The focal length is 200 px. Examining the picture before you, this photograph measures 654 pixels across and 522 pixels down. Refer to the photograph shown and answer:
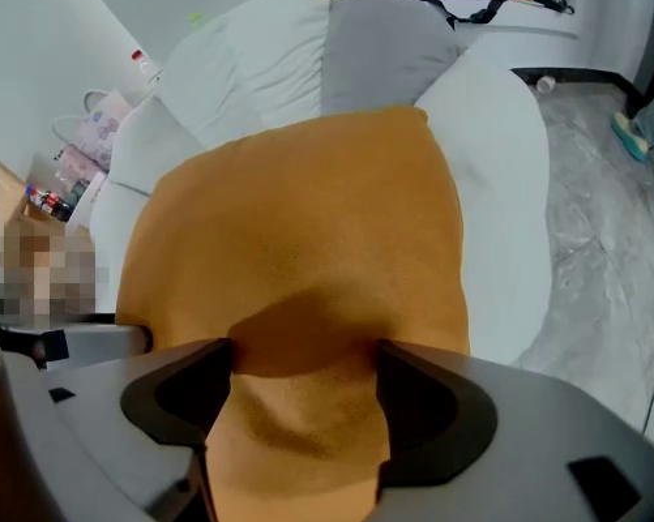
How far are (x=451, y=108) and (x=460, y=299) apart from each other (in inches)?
9.08

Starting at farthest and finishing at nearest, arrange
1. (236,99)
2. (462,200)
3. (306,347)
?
(236,99) → (462,200) → (306,347)

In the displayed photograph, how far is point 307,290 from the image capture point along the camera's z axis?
0.096 m

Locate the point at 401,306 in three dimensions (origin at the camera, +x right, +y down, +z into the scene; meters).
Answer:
(0.036, 0.022, 0.092)

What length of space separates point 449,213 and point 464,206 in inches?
3.01

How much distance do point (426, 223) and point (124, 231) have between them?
49.3 centimetres

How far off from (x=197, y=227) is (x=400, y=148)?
0.138m

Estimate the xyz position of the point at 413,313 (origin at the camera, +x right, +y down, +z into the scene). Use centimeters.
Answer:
(4.1, 2.5, 9.1)

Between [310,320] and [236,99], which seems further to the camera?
[236,99]

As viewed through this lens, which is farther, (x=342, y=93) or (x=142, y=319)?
(x=342, y=93)

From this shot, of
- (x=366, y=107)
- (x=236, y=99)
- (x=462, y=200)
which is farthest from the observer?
(x=236, y=99)

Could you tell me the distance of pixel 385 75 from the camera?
0.219 metres

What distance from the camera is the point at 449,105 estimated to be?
0.589ft

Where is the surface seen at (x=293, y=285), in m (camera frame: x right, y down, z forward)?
(-0.017, 0.012, 0.097)

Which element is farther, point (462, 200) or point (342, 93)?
point (342, 93)

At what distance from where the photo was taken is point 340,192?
10.4 centimetres

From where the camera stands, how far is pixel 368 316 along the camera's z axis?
9.1 cm

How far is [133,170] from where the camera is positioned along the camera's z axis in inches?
11.56

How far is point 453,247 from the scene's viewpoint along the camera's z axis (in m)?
0.102

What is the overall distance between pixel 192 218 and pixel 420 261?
0.466 feet

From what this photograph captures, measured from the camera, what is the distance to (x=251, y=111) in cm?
32.1

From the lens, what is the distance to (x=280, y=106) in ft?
1.038

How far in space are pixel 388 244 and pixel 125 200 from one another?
0.524m
